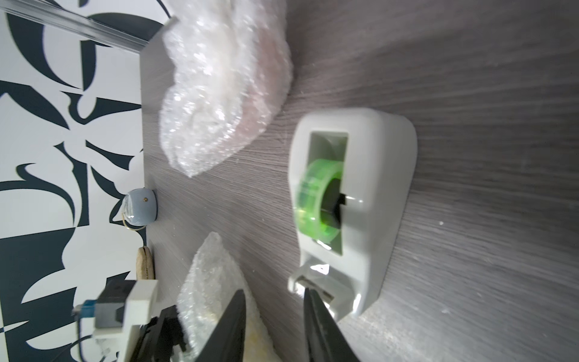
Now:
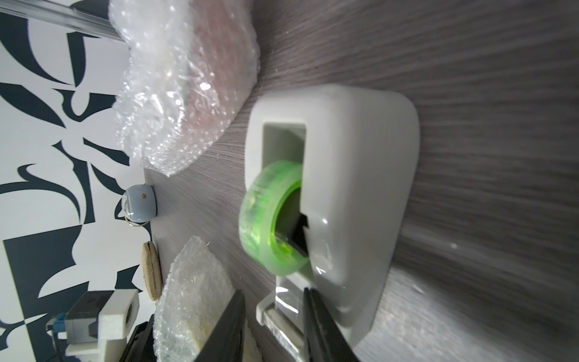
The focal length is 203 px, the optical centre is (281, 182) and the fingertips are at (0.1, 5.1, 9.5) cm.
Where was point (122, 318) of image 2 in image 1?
[148, 304]
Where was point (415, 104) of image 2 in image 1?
[413, 124]
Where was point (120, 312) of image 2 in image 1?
[146, 298]
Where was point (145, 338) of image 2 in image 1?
[158, 328]
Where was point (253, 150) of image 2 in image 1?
[300, 151]
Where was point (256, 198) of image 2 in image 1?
[306, 186]
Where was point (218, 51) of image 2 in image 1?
[269, 76]
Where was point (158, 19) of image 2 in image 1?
[229, 52]
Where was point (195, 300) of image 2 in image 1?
[215, 288]
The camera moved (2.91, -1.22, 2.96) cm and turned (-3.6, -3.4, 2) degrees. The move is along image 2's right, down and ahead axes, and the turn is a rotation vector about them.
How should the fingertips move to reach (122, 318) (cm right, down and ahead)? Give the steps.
Same point in image 1: (148, 304)
Lens distortion: small
With the camera's turn undone = (148, 304) rotated by (3.6, 3.4, -2) degrees = (173, 287)
Parallax in x = 173 − 122 = 51 px
Pixels from centre = 173 − 281 = -108 px
Depth = (focal length × move right − pixels from centre × move ahead) / parallax = (203 × 2.91 − (-108) × 2.96) / 51 = (590.73 − (-319.68)) / 51 = 910.41 / 51 = 17.9 cm
Right of the camera ≈ -14.0 cm
Down from the camera ≈ 11.3 cm
From the fingertips = (right, down, depth) − fingertips = (-14.0, 11.3, 17.9) − (0.1, 5.1, 9.5) = (-14.1, 6.2, 8.4) cm
Between the fingers? no
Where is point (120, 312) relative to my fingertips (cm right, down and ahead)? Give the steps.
Same point in image 1: (146, 298)
Lens distortion: small
With the camera's turn undone = (146, 298) rotated by (3.6, 3.4, -2) degrees = (170, 282)
Parallax in x = 170 − 120 = 50 px
Pixels from centre = 170 − 281 = -111 px
Depth = (focal length × move right − pixels from centre × move ahead) / parallax = (203 × 2.91 − (-111) × 2.96) / 50 = (590.73 − (-328.56)) / 50 = 919.29 / 50 = 18.4 cm
Right of the camera ≈ -14.6 cm
Down from the camera ≈ 11.1 cm
From the fingertips = (right, down, depth) − fingertips = (-14.6, 11.1, 18.4) − (0.1, 5.1, 9.5) = (-14.7, 6.0, 8.9) cm
Between the fingers? no
